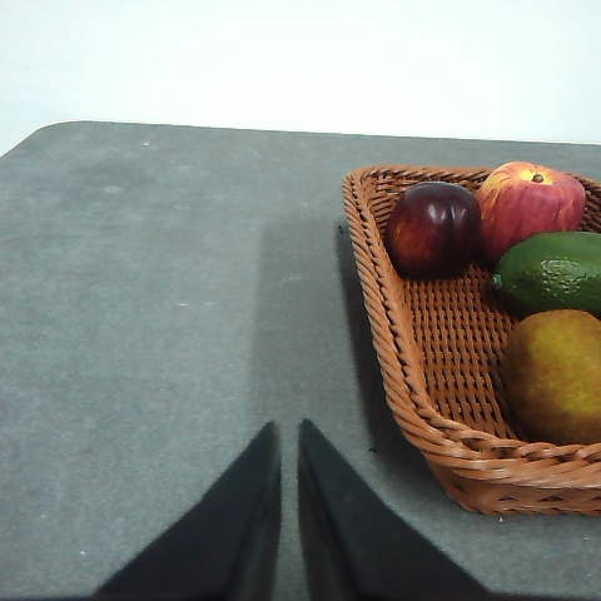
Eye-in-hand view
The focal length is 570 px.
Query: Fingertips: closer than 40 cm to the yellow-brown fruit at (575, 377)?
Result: yep
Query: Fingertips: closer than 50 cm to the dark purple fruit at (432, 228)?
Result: yep
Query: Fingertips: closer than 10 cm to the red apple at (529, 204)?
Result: nope
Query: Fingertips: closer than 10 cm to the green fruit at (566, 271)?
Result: nope
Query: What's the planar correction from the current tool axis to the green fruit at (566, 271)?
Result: right by 15.7 cm / down by 2.7 cm
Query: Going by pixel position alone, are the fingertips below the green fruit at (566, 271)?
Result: yep
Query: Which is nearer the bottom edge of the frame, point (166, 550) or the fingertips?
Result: point (166, 550)
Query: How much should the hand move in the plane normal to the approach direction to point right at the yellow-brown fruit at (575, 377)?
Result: right by 12.6 cm / down by 5.0 cm
